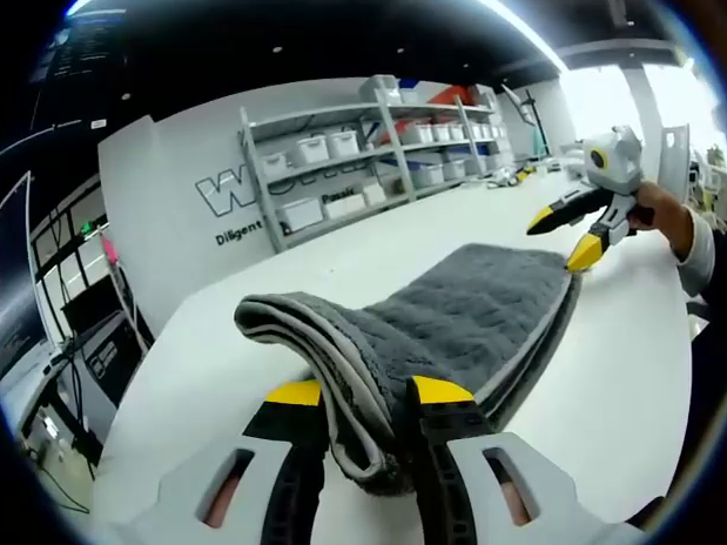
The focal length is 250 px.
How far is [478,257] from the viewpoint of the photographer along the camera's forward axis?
0.952ft

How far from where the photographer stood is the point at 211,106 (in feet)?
6.73

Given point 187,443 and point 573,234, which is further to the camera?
point 573,234

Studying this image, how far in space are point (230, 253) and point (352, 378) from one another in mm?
2834

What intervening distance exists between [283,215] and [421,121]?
9.080 feet

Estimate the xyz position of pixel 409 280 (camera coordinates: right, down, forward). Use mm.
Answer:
(68, 11, 368)

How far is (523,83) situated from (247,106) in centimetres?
568.5

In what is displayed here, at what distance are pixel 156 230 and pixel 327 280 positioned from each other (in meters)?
2.64

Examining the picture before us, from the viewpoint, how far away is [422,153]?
11.799 feet

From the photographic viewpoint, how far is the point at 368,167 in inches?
125.46

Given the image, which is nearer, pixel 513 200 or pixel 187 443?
pixel 187 443

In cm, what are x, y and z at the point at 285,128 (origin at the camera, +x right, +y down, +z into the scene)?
(-85.0, -157.2, 230.7)

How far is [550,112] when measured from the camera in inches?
134.43

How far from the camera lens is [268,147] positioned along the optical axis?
2.47 meters

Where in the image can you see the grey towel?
(453, 329)

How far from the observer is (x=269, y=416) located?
73mm

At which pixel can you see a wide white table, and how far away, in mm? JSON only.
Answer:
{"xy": [248, 370], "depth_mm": 254}

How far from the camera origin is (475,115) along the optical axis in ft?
12.14

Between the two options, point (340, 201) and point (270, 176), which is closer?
point (270, 176)
